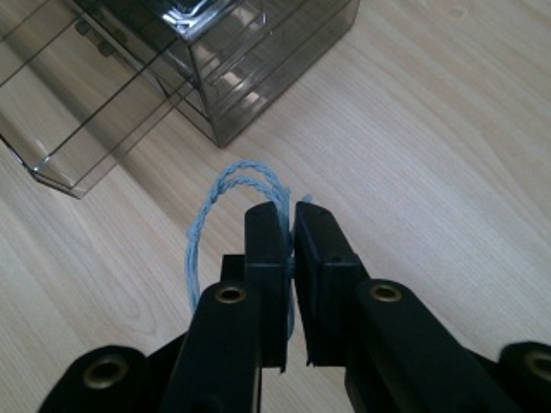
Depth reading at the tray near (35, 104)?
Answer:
Roughly 25.7 cm.
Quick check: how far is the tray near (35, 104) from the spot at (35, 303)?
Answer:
Roughly 14.0 cm.
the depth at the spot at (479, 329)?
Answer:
Roughly 22.0 cm.
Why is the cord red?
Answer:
It's not red; it's blue.
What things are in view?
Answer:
A black gripper, a blue cord, a clear plastic container and a light wood-grain surface.
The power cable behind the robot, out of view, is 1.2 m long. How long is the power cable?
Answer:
The power cable is 1.2 m long.
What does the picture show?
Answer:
A black gripper holds a looped blue cord over a pale wood-grain surface, near a see-through plastic container with an open drawer-like part.
